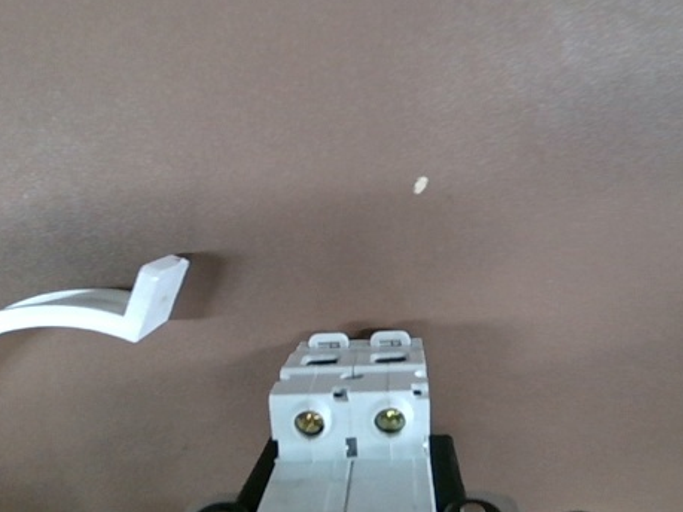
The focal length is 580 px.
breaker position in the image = (350,448)
